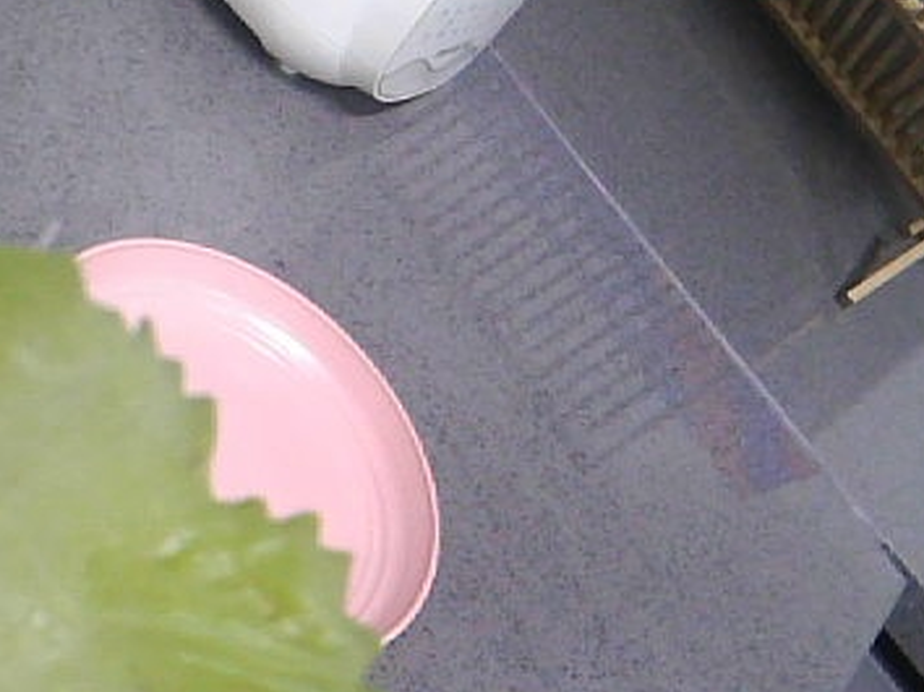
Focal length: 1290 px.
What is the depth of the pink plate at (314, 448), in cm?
54.2
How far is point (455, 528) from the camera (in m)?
0.619
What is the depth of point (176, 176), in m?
0.629
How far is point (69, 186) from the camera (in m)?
0.580
